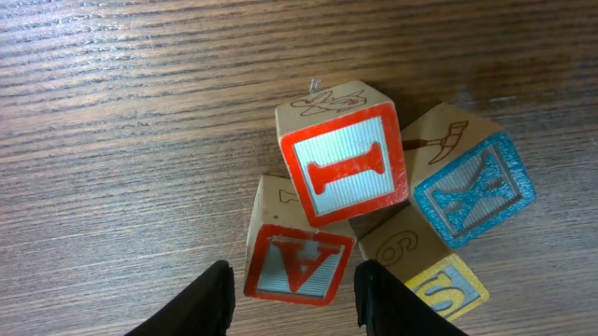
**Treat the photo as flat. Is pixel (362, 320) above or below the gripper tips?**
below

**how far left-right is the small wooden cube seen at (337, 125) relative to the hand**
0.010 metres to the right

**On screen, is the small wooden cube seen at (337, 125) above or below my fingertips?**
above

